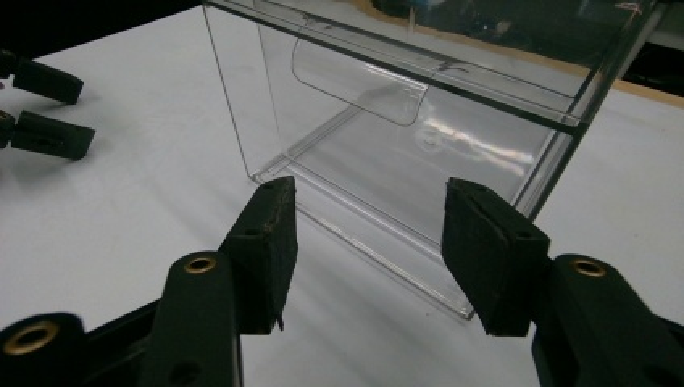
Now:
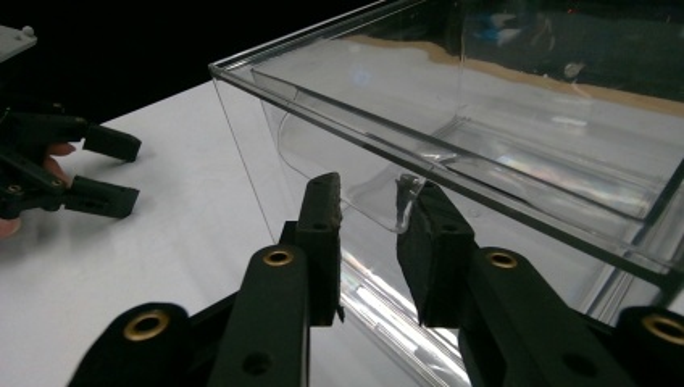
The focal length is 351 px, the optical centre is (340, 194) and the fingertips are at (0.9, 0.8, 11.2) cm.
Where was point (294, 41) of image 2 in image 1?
out of view
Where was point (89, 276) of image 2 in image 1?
[52, 215]
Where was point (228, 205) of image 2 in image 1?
[194, 146]
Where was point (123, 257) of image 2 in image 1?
[87, 195]
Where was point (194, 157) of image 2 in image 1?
[146, 100]
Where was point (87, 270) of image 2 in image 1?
[48, 209]
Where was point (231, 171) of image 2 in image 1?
[191, 115]
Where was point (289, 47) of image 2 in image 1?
out of view
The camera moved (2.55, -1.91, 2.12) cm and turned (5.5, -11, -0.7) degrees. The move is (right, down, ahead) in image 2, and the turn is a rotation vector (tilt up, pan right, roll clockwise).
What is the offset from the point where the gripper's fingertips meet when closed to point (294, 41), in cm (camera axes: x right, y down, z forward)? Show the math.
In image 1: out of view, so can't triangulate
Depth by eye ~ 15.4 cm
Right of the camera = (x - centre x) * depth / focal length = (294 - 340) * 15.4 / 351 = -2.0 cm
Down from the camera = (y - centre y) * depth / focal length = (41 - 194) * 15.4 / 351 = -6.7 cm
Offset = (right, down, depth) - fingertips = (-2.0, -6.7, 15.4) - (0.9, 0.8, 11.2) = (-2.9, -7.5, 4.2) cm
If I closed now, would that point be between the fingertips? no
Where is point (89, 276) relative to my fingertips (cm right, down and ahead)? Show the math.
In image 1: (52, 215)
Lens distortion: small
Corrected for the turn = (52, 215) rotated by (-5.5, 11, 0.7) degrees = (148, 242)
Disparity in x = 148 - 89 = 59 px
Pixels from centre = 148 - 340 = -192 px
Depth = (focal length * move right - pixels from centre * move ahead) / disparity = (351 * 2.55 - (-192) * 2.12) / 59 = (895.05 - (-407.04)) / 59 = 1302.09 / 59 = 22.1 cm
Right of the camera ~ -16.0 cm
Down from the camera ~ 5.2 cm
Offset = (right, down, depth) - fingertips = (-16.0, 5.2, 22.1) - (0.9, 0.8, 11.2) = (-16.9, 4.4, 10.9) cm
If I closed now, would that point be between the fingertips? no
